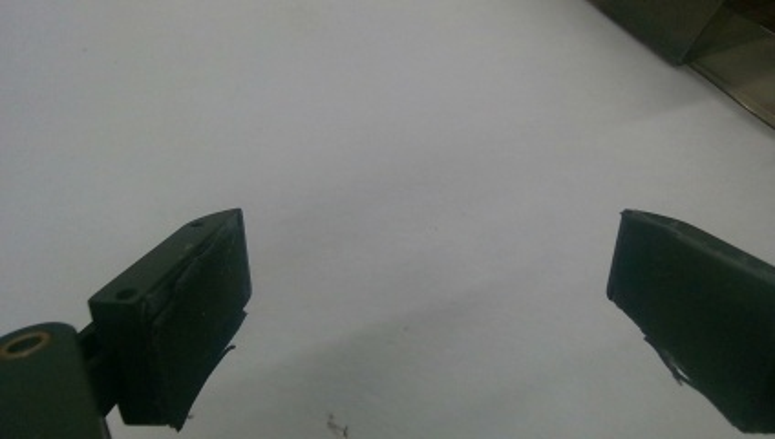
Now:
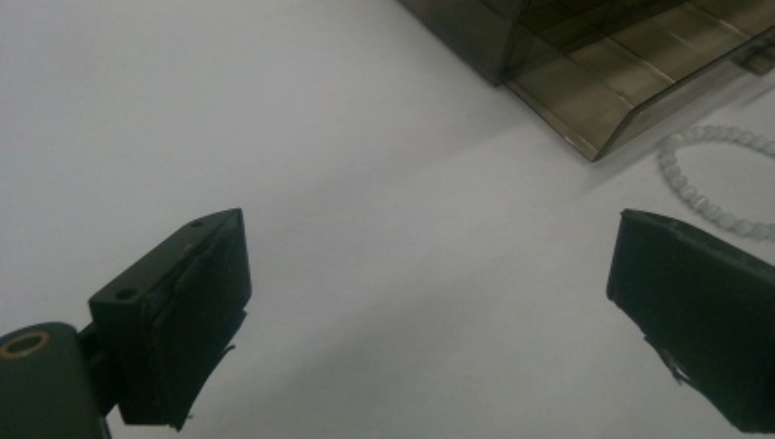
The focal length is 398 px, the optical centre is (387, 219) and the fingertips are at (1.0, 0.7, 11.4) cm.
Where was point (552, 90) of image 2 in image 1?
[742, 70]
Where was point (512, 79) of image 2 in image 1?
[695, 60]
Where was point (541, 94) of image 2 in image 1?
[728, 74]
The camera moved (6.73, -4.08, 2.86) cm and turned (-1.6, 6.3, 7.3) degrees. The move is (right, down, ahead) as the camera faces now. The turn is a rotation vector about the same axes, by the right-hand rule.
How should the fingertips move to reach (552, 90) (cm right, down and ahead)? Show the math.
Match in image 1: (742, 70)
Lens distortion: small
With the camera's turn undone = (742, 70) rotated by (1.6, -6.3, -7.3) degrees = (654, 32)
Disparity in x = 654 − 552 = 102 px
Pixels from centre = 654 − 387 = 267 px
Depth = (focal length × move right − pixels from centre × move ahead) / disparity = (398 × 6.73 − 267 × 2.86) / 102 = (2678.54 − 763.62) / 102 = 1914.92 / 102 = 18.8 cm
Right of the camera = (x − centre x) × depth / focal length = (552 − 387) × 18.8 / 398 = 7.8 cm
Down from the camera = (y − centre y) × depth / focal length = (90 − 219) × 18.8 / 398 = -6.1 cm
Offset = (right, down, depth) − fingertips = (7.8, -6.1, 18.8) − (1.0, 0.7, 11.4) = (6.8, -6.8, 7.4) cm
Is that point where the fingertips would close? no
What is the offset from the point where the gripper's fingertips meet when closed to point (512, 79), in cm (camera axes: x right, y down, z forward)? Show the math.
Match in image 1: (695, 60)
Lens distortion: small
With the camera's turn undone = (695, 60) rotated by (1.6, -6.3, -7.3) degrees = (612, 26)
Disparity in x = 612 − 512 = 100 px
Pixels from centre = 612 − 387 = 225 px
Depth = (focal length × move right − pixels from centre × move ahead) / disparity = (398 × 6.73 − 225 × 2.86) / 100 = (2678.54 − 643.5) / 100 = 2035.04 / 100 = 20.4 cm
Right of the camera = (x − centre x) × depth / focal length = (512 − 387) × 20.4 / 398 = 6.4 cm
Down from the camera = (y − centre y) × depth / focal length = (79 − 219) × 20.4 / 398 = -7.2 cm
Offset = (right, down, depth) − fingertips = (6.4, -7.2, 20.4) − (1.0, 0.7, 11.4) = (5.4, -7.9, 9.0) cm
Is that point where the fingertips would close? no
